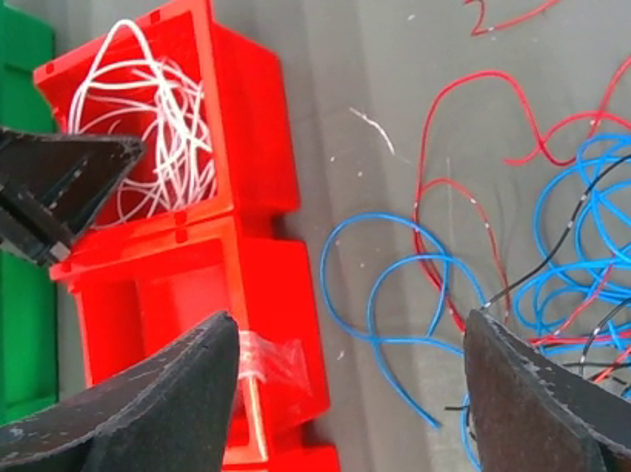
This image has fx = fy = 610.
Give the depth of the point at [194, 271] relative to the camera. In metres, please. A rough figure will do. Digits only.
0.41
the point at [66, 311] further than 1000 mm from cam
No
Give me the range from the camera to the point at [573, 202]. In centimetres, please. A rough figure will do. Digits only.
29
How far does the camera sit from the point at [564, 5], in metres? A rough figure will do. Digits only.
0.30
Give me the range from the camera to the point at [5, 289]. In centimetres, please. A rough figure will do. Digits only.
44
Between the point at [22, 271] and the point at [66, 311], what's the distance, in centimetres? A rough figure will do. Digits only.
5
